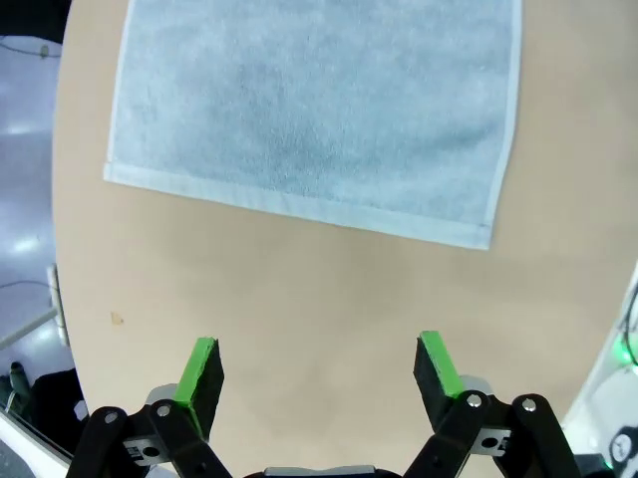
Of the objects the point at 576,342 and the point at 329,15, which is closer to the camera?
the point at 329,15

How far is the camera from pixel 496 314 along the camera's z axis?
27.1 cm

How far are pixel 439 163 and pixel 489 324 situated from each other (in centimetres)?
13.9

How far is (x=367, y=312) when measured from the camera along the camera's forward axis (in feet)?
0.963

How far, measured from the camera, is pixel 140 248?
1.064 ft

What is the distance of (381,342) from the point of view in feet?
0.980

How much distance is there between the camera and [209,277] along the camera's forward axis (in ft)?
1.035

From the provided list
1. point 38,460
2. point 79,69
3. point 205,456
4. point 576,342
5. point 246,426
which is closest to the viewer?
point 205,456

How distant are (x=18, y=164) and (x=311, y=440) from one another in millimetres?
2080

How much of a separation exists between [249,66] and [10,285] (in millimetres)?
2503

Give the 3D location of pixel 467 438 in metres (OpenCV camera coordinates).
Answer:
(0.039, 0.050, 0.079)

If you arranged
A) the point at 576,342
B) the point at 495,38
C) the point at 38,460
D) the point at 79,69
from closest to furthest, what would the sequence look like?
the point at 495,38, the point at 576,342, the point at 79,69, the point at 38,460

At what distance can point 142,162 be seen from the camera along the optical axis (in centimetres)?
29.8

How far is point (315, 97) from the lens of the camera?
254mm

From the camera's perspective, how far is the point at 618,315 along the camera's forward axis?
24.5cm

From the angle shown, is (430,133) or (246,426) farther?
(246,426)

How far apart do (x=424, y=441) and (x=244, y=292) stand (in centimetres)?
23.5

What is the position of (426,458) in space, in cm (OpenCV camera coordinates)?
(2.6, 5.1, 7.3)

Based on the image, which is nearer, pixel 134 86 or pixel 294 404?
pixel 134 86

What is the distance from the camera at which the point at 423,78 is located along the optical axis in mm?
235

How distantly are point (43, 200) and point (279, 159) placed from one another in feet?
6.028

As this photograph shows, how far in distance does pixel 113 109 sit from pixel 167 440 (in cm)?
31.8

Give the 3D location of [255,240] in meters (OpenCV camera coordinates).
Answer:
(-0.050, -0.005, 0.296)
